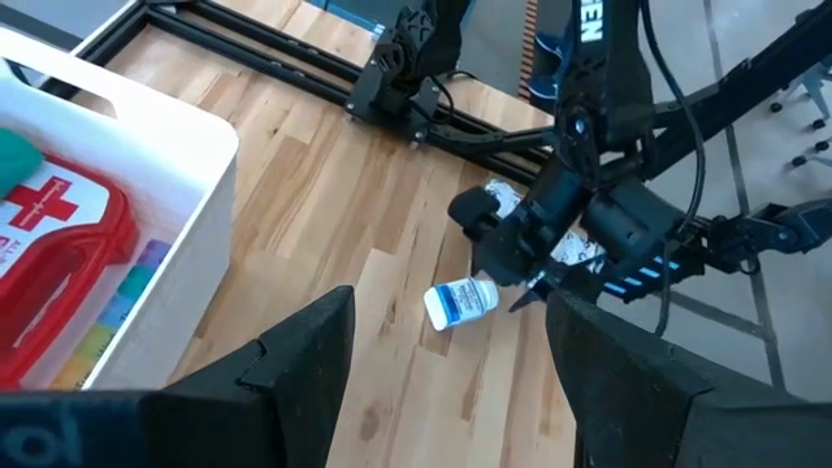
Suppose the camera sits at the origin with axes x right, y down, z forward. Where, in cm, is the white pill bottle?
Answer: (4.8, 7.1, 48.6)
